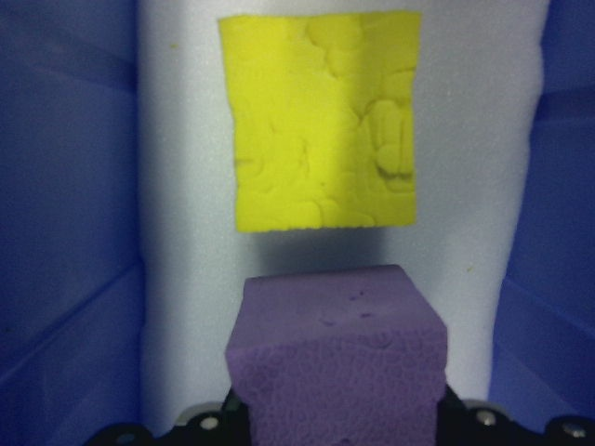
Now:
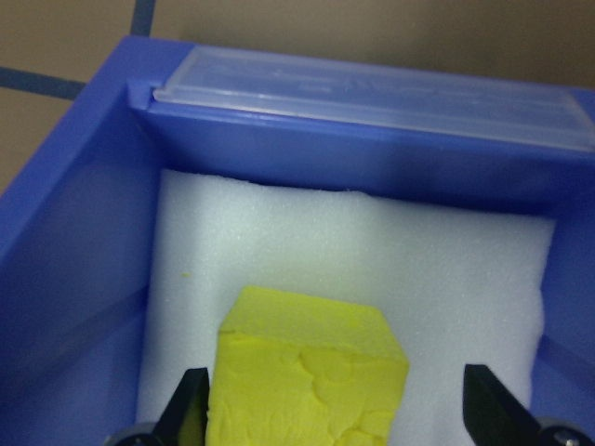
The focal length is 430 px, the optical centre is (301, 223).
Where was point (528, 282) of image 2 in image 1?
[528, 37]
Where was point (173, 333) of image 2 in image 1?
[167, 111]
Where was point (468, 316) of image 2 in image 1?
[468, 77]
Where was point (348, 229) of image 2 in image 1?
out of view
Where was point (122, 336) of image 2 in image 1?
[114, 100]
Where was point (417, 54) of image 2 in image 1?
out of view
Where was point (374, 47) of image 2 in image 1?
out of view
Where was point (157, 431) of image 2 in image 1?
on the gripper
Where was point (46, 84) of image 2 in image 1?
out of view
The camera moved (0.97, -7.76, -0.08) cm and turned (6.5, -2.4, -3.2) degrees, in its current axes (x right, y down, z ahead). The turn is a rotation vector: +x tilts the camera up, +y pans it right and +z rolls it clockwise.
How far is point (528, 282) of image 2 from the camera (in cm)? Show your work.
Match in image 1: (528, 37)
Lens distortion: small
With the camera's turn undone = (528, 37) rotated by (-6.5, 2.4, 3.2) degrees = (551, 102)
Shift in y = 102 − 282 = -180 px
Pixels from centre = 102 − 223 = -121 px
Depth = (focal length × move down − pixels from centre × move ahead) ÷ shift = (430 × (-7.76) − (-121) × (-0.08)) ÷ (-180) = (-3336.8 − 9.68) ÷ (-180) = -3346.48 ÷ (-180) = 18.6 cm
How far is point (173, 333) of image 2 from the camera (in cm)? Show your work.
Match in image 1: (167, 111)
Lens distortion: small
With the camera's turn undone = (167, 111) rotated by (-6.5, 2.4, 3.2) degrees = (194, 156)
Shift in y = 156 − 333 = -177 px
Pixels from centre = 156 − 223 = -67 px
Depth = (focal length × move down − pixels from centre × move ahead) ÷ shift = (430 × (-7.76) − (-67) × (-0.08)) ÷ (-177) = (-3336.8 − 5.36) ÷ (-177) = -3342.16 ÷ (-177) = 18.9 cm
